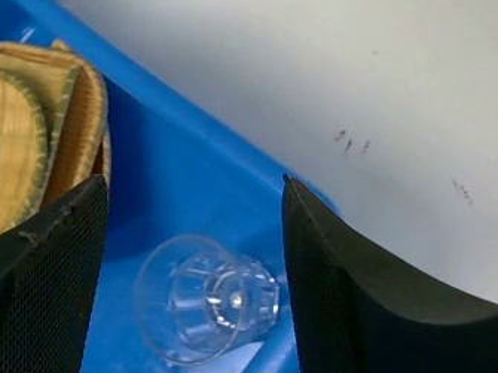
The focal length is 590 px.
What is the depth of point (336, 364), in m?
0.081
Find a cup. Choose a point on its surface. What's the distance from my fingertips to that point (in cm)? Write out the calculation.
Where the fingertips would meet: pixel (192, 191), depth: about 14.9 cm
Cup: pixel (205, 294), depth: about 42.6 cm
Ahead = object depth - fingertip depth = 42.6 - 14.9 = 27.7 cm
Right of the fingertips: about -0.1 cm
Down from the fingertips: about 11.2 cm
Total distance = sqrt(ahead^2 + right^2 + down^2) = sqrt(27.7^2 + (-0.1)^2 + 11.2^2) = 29.9 cm
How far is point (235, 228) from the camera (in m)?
0.479
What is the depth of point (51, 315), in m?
0.101
